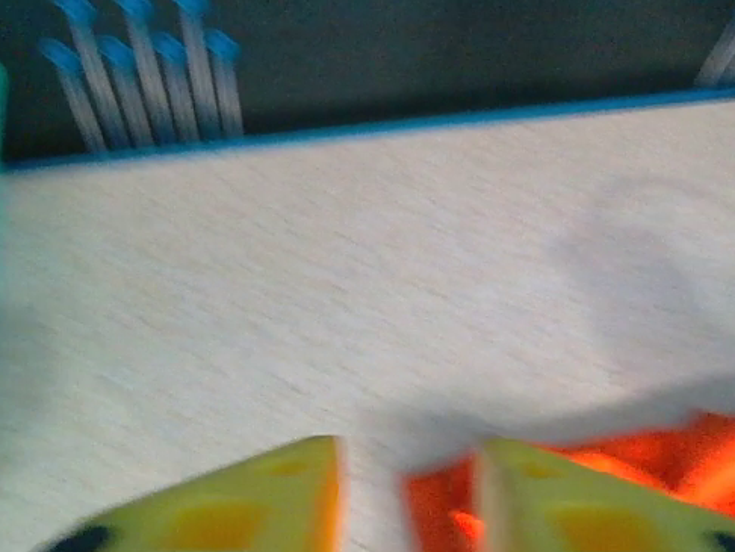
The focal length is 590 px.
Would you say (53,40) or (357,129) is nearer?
(53,40)

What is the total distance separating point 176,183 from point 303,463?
424mm

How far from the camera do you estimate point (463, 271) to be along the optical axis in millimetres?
445

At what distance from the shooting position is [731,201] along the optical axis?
51.2 centimetres

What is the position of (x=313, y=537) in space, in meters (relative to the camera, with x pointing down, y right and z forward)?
(0.032, -0.006, 0.073)

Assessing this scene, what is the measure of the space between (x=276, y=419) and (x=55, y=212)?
233mm

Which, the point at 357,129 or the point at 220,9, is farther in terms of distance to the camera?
the point at 357,129

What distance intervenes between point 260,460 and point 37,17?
1.389 feet

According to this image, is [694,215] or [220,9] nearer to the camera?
[220,9]

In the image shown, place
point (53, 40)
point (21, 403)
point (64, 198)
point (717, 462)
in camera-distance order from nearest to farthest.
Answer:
point (717, 462), point (21, 403), point (53, 40), point (64, 198)

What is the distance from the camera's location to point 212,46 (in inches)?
17.39

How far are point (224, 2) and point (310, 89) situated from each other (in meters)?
0.103

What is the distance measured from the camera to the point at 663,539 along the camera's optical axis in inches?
2.43

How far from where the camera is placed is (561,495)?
0.071 m

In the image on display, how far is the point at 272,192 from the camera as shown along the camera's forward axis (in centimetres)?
47.3

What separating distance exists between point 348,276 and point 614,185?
25.9 cm

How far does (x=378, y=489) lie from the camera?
353 mm

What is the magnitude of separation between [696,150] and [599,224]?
0.160 m

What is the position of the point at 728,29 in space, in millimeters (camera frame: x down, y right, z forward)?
(-245, 359, 552)

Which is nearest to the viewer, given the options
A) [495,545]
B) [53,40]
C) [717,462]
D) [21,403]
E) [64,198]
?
[495,545]

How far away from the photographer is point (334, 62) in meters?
0.480

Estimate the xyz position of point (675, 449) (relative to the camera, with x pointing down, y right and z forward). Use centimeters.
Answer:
(10.2, 18.1, 33.8)

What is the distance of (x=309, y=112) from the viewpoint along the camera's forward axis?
51.6 cm
